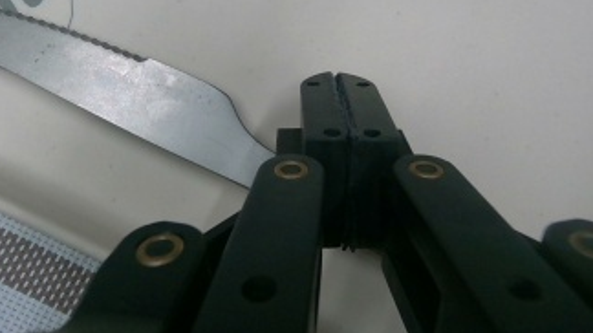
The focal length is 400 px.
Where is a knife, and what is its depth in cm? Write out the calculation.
Location: (143, 96)
Edges: (81, 107), (109, 47)
Apparent size = √((109 − 81)² + (107 − 47)²) = 66 px
Physical size ≈ 1.8 cm
Distance from the camera = focal length × physical size / apparent size = 400 × 1.8 / 66 = 10.9 cm
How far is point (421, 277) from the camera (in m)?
0.07
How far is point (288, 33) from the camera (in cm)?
11.7
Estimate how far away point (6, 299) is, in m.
0.10
